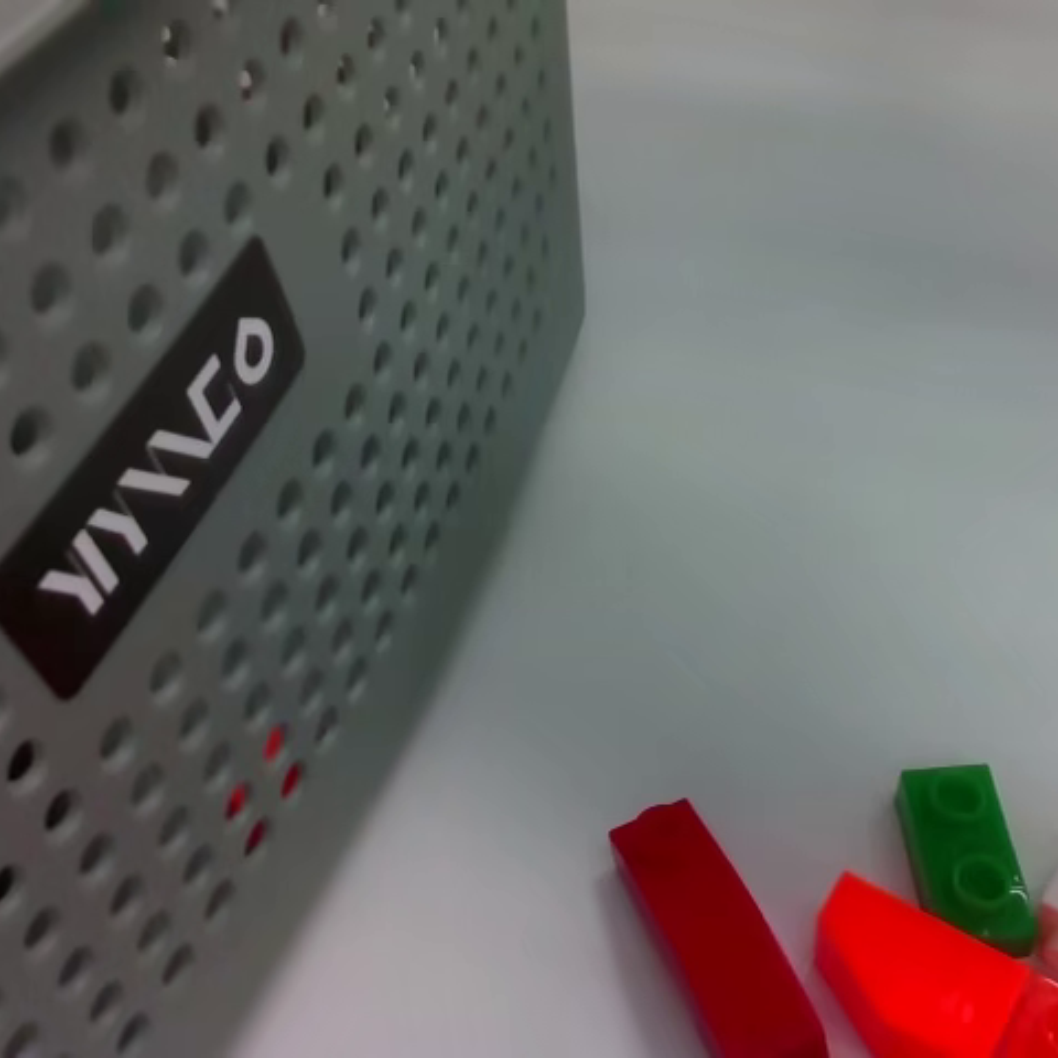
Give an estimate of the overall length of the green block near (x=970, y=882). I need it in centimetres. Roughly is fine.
3
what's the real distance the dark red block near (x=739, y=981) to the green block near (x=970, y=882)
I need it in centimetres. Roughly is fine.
4
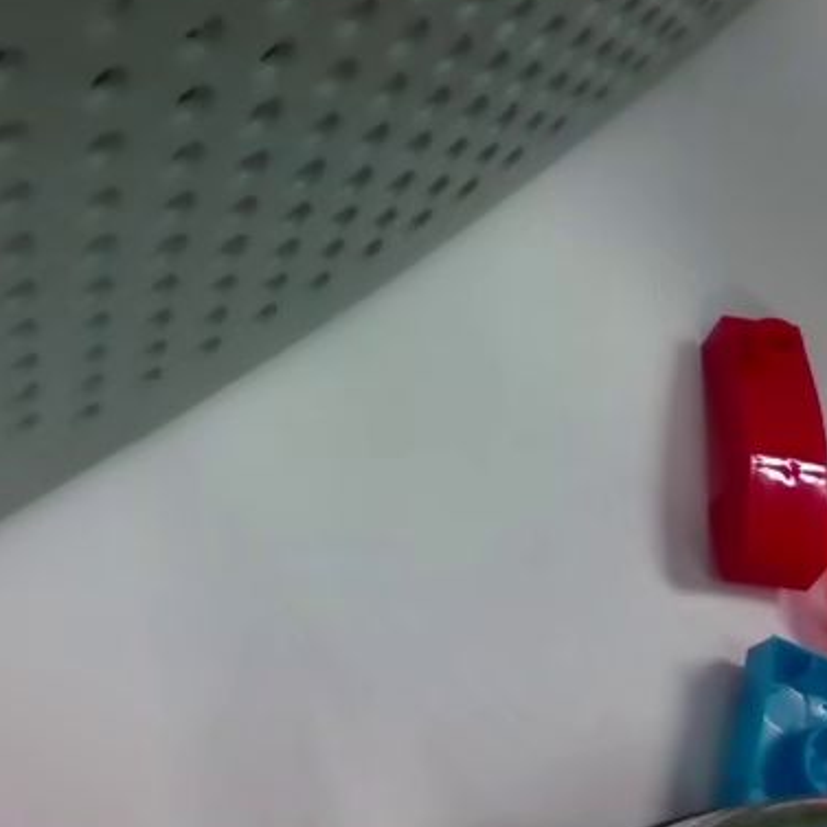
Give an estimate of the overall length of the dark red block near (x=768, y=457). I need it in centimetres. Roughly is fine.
5
